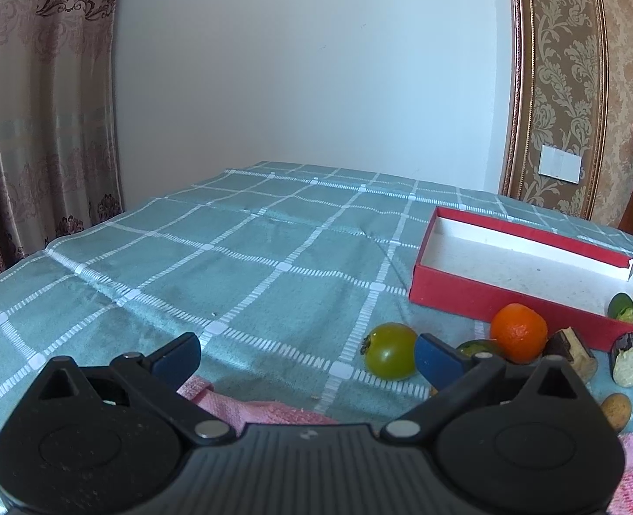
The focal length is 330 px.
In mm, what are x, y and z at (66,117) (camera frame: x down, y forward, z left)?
(-410, 674, 728)

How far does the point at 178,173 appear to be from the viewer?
0.94m

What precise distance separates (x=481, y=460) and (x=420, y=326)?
0.619 ft

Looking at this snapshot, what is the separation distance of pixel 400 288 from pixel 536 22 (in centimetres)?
94.3

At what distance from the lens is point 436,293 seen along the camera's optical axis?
239mm

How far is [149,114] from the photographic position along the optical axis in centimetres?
86.5

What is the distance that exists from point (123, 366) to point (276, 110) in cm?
89.6

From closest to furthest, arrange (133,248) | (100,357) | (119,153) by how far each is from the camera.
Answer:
(100,357), (133,248), (119,153)

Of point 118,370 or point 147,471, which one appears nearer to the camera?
point 147,471

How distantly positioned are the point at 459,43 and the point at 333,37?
36.7 cm

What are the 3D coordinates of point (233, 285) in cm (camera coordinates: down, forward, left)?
(2.3, 26.6, 6.9)

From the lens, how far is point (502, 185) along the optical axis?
2.610 ft

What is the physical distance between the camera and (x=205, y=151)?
0.91m

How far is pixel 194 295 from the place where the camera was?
9.67 inches

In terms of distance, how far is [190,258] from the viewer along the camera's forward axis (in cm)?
30.4

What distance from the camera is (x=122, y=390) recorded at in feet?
0.26

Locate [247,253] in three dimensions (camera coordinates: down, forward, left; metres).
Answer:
(-0.004, 0.319, 0.069)

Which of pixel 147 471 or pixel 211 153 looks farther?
pixel 211 153

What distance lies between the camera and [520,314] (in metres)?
0.18

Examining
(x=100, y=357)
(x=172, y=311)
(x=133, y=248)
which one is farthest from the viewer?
(x=133, y=248)

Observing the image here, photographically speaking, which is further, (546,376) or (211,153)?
(211,153)

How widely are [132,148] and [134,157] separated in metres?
0.03

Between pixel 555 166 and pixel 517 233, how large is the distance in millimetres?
658
